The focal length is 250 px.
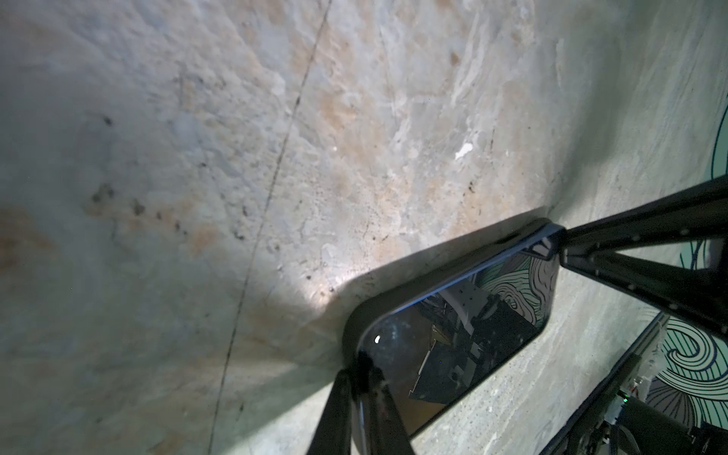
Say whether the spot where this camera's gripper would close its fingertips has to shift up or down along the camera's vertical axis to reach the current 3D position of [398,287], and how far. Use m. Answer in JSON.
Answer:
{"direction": "up", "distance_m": 0.030}

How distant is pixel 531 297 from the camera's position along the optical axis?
0.494ft

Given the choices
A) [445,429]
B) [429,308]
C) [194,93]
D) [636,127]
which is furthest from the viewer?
[636,127]

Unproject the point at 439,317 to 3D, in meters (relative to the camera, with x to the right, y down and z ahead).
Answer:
(0.035, 0.034, 0.111)

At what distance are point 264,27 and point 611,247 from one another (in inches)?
7.01

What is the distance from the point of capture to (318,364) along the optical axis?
0.10 metres

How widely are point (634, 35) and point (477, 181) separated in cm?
16.9

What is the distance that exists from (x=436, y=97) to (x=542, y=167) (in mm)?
91

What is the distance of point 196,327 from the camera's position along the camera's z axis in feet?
0.23

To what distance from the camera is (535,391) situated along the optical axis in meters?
0.21

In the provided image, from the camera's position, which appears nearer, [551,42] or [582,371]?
[551,42]

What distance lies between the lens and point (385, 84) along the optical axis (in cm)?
8.5

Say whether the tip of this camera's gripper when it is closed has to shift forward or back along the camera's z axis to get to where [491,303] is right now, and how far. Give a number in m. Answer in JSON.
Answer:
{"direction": "forward", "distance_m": 0.037}

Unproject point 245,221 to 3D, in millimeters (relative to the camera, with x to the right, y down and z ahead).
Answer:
(-32, -3, 72)

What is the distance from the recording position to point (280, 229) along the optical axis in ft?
0.25

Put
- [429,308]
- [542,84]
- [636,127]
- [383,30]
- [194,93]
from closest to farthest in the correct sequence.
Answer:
1. [194,93]
2. [383,30]
3. [429,308]
4. [542,84]
5. [636,127]

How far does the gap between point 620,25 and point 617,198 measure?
0.12 meters

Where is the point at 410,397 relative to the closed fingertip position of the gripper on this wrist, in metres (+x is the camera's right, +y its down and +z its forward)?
(0.024, 0.017, 0.020)

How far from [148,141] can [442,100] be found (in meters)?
0.09

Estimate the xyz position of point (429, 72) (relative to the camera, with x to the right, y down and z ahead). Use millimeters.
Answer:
(26, -55, 93)

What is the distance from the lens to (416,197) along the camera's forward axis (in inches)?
4.02

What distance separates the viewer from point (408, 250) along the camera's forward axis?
0.349 ft

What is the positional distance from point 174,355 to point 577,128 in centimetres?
22.4

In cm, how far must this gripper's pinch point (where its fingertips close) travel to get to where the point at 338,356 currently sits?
1.1

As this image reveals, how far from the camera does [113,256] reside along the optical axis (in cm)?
5.9

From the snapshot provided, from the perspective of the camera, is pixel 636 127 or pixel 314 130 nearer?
pixel 314 130

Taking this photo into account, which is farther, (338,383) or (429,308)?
(429,308)
